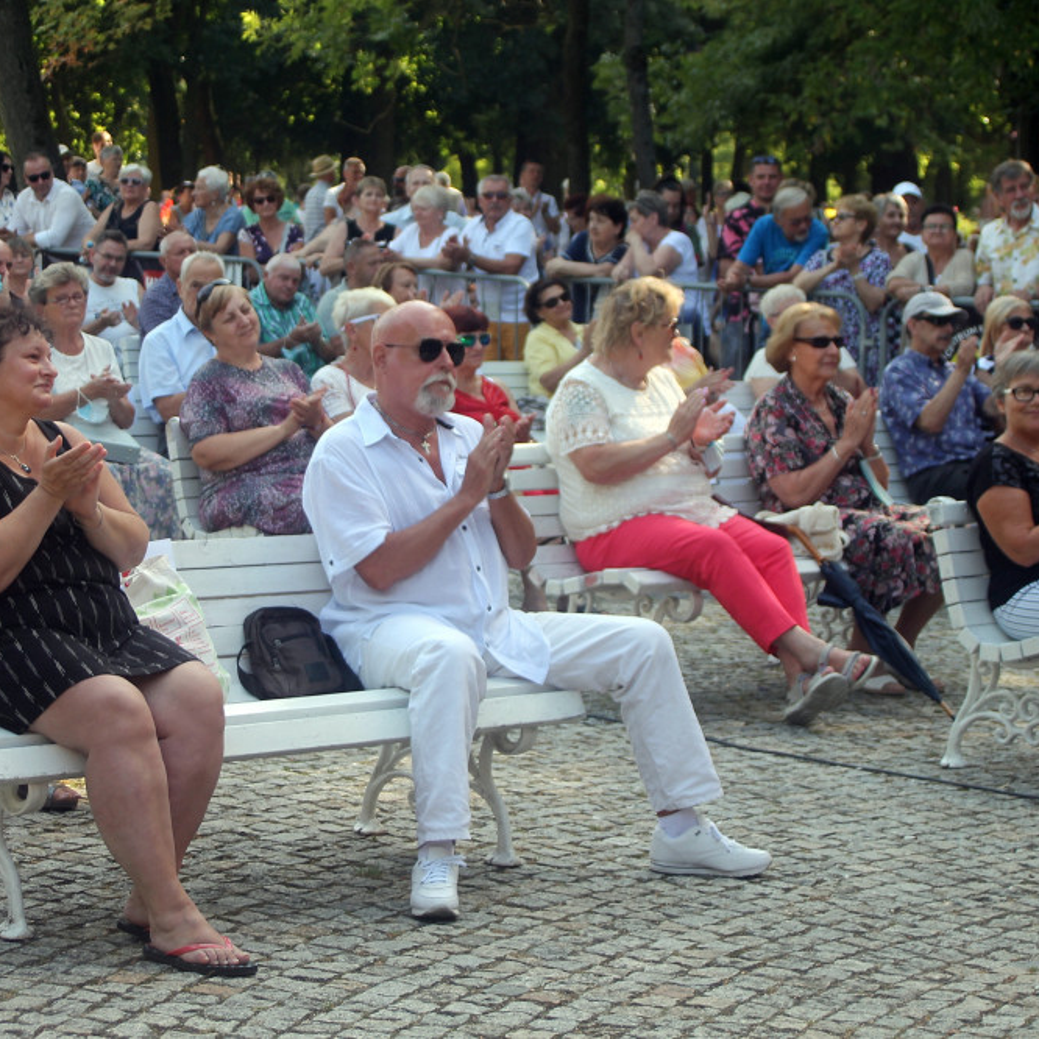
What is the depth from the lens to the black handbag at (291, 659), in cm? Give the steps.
Edge pixels: (237, 675), (357, 675)
Actual size across the line of sight ≈ 33.1 cm
Size in the image = 357 - 237 = 120 px
Focal length ≈ 1960 px
Depth = focal length * actual size / size in the image = 1960 * 33.1 / 120 = 540.6 cm
